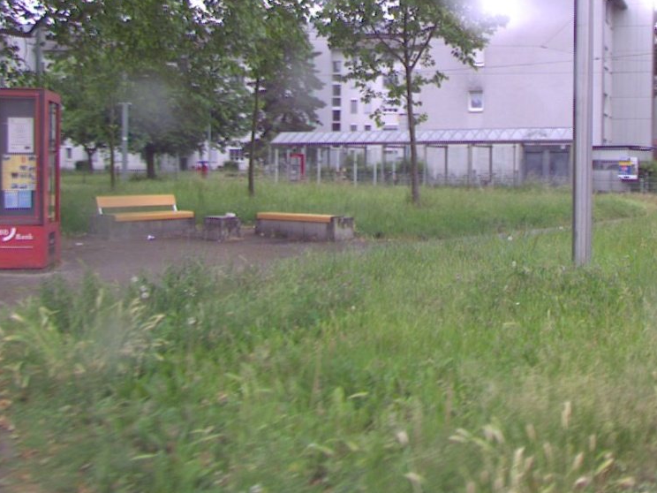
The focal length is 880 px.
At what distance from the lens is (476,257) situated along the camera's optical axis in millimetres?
9549

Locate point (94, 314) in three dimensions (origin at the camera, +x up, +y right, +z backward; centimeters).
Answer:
(-44, -162, -635)

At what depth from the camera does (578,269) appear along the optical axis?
832cm

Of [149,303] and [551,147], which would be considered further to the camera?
[551,147]

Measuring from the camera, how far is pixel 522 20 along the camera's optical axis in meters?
49.6

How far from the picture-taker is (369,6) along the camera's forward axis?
21.8 meters

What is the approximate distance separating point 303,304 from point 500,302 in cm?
165

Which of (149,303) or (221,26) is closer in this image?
(149,303)

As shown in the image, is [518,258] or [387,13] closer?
[518,258]

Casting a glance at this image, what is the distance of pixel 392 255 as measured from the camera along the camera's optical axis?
363 inches

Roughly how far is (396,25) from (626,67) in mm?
33258

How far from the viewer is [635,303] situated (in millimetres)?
7352

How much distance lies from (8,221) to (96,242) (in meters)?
3.57

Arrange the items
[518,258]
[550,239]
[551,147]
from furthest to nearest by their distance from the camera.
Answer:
[551,147] → [550,239] → [518,258]

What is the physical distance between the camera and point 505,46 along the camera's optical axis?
50.1 m

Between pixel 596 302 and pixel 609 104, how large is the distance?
46746 mm

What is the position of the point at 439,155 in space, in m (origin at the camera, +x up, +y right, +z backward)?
(5.24, 6.77, -52.31)

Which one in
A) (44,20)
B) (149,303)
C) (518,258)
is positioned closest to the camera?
(149,303)

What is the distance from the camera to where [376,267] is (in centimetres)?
880

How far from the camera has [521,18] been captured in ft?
163

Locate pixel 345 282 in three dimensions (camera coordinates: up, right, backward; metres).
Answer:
(-0.29, 0.16, -7.48)

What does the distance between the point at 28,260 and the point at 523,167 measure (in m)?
34.9

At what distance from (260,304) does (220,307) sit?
0.74 metres
